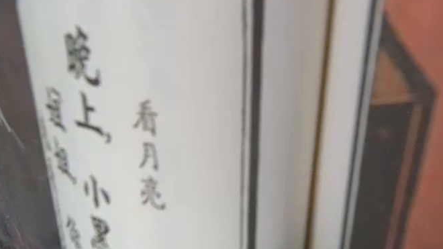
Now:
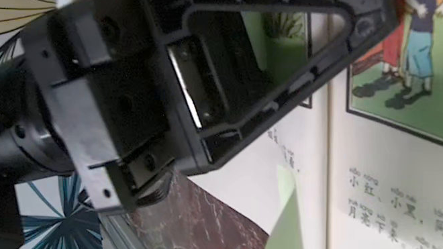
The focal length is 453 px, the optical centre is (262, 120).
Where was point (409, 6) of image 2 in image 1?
moved
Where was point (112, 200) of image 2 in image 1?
moved
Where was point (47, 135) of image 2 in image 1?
out of view
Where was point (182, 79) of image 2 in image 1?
out of view
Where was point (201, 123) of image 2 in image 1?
out of view
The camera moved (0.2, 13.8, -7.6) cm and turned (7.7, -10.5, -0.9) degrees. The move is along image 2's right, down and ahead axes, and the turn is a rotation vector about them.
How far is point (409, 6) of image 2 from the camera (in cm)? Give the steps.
Match in image 1: it moved, so can't triangulate
Estimated depth ≈ 14.3 cm
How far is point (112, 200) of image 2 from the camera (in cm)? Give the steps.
Match in image 1: it moved, so can't triangulate
Estimated depth ≈ 14.5 cm
